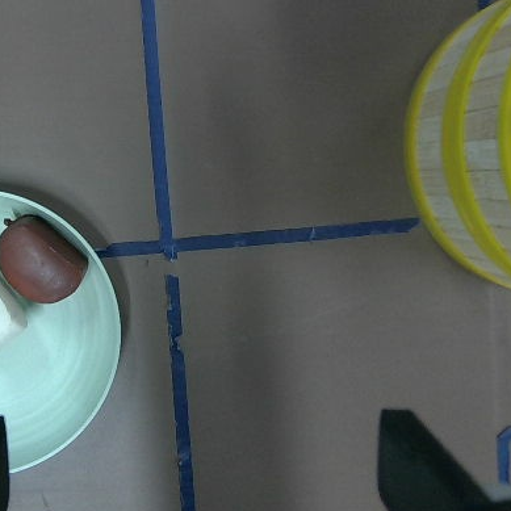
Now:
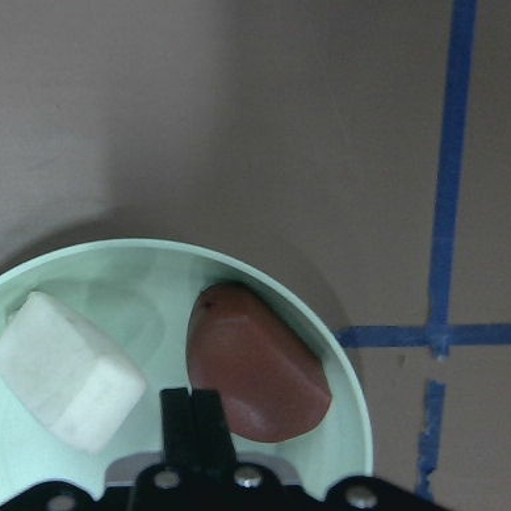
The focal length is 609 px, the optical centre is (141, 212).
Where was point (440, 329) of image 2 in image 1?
[169, 241]
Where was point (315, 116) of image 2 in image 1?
[74, 117]
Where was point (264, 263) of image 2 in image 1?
[55, 207]
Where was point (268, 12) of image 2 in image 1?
[40, 60]
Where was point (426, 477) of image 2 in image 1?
[175, 340]
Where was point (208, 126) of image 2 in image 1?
[12, 127]
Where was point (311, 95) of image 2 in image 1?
[70, 105]
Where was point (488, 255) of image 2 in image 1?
[190, 193]
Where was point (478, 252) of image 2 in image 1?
[184, 192]
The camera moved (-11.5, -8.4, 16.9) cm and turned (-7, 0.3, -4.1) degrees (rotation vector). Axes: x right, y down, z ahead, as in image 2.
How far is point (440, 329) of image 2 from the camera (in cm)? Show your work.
In image 1: (169, 241)
Lens distortion: small
With the camera's turn undone = (169, 241) rotated by (7, -0.3, 4.1) degrees = (166, 168)
Parallax in x = 166 - 440 = -274 px
Pixels from centre = 166 - 141 = 25 px
Depth = (focal length · move right - pixels from centre · move ahead) / parallax = (609 · (-11.5) - 25 · 16.9) / (-274) = (-7003.5 - 422.5) / (-274) = -7426 / (-274) = 27.1 cm
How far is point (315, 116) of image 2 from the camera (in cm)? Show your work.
In image 1: (74, 117)
Lens distortion: small
With the camera's turn undone = (74, 117) rotated by (7, -0.3, 4.1) degrees = (79, 34)
Parallax in x = 79 - 315 = -236 px
Pixels from centre = 79 - 141 = -62 px
Depth = (focal length · move right - pixels from centre · move ahead) / parallax = (609 · (-11.5) - (-62) · 16.9) / (-236) = (-7003.5 - (-1047.8)) / (-236) = -5955.7 / (-236) = 25.2 cm
